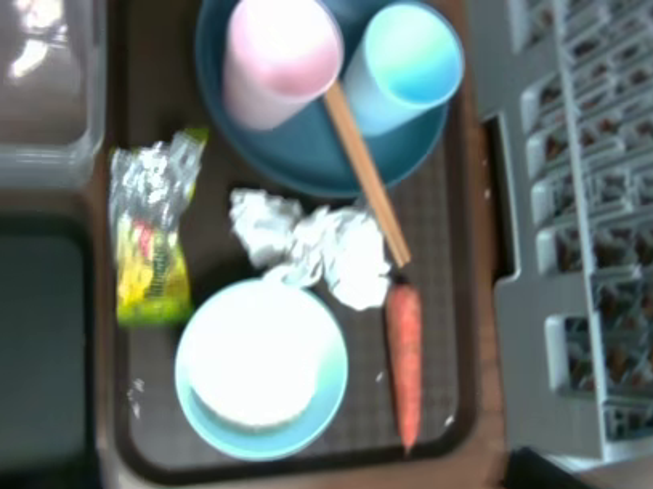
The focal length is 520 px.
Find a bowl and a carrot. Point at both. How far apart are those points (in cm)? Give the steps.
Bowl: pixel (260, 339), depth ≈ 39.3 cm
Carrot: pixel (403, 319), depth ≈ 41.5 cm
Offset across the image ≈ 11.2 cm
Depth offset = 41.5 − 39.3 = 2.2 cm
Total distance = √(offset across the image² + depth offset²) = √(11.2² + 2.2²) = 11.4 cm
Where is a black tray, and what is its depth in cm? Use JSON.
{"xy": [164, 451], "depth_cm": 37.4}
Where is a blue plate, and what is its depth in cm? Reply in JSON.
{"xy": [292, 153], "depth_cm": 42.2}
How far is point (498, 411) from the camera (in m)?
0.467
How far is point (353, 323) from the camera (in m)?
0.428
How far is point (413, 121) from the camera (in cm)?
42.3
